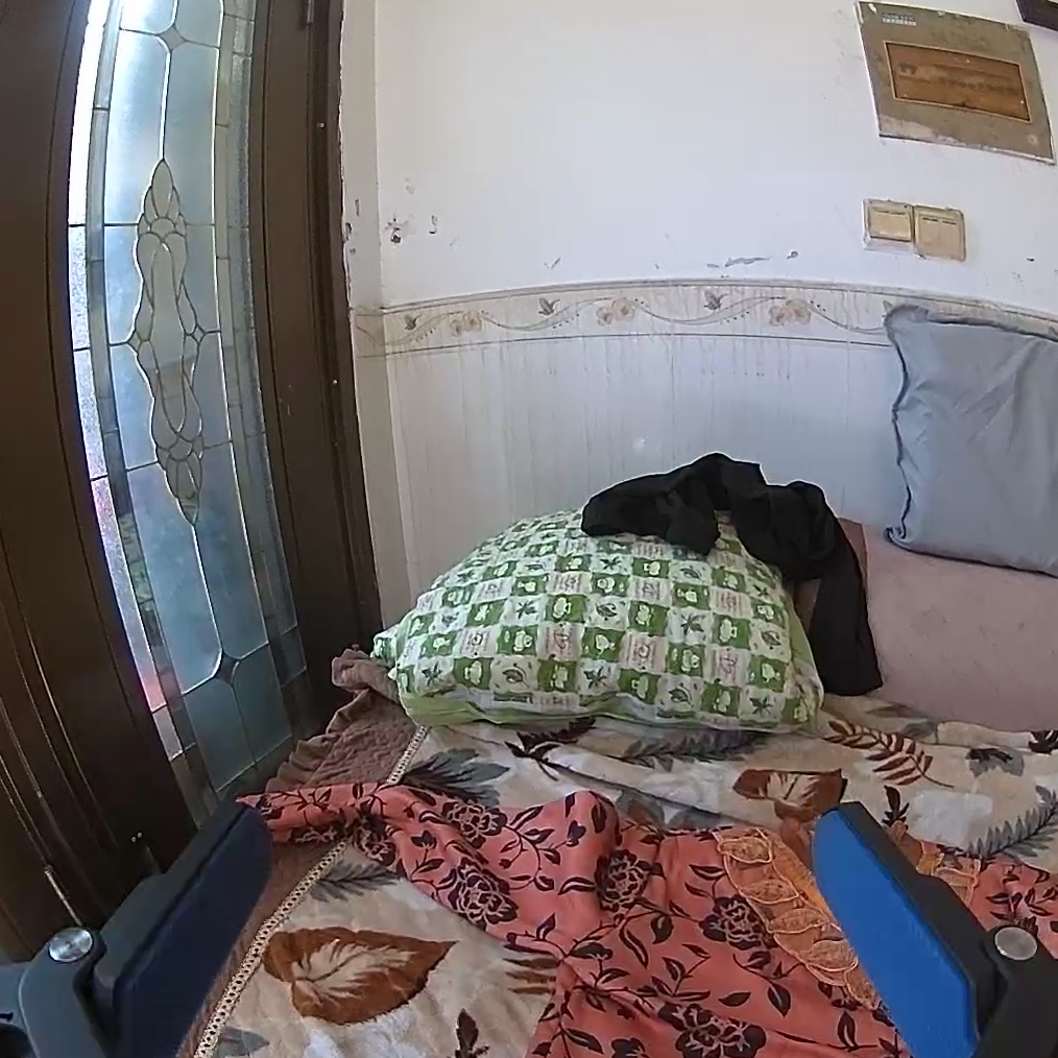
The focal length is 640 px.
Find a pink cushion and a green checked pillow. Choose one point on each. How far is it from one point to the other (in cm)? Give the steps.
Pink cushion: at (995, 646), depth ≈ 70.6 cm
Green checked pillow: at (554, 618), depth ≈ 75.5 cm
Gap across the image ≈ 60.0 cm
Depth gap = 75.5 − 70.6 = 4.9 cm
Distance = √(gap across the image² + depth gap²) = √(60.0² + 4.9²) = 60.2 cm
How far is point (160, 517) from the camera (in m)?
0.850
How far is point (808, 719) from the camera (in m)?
0.707
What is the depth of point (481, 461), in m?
1.256
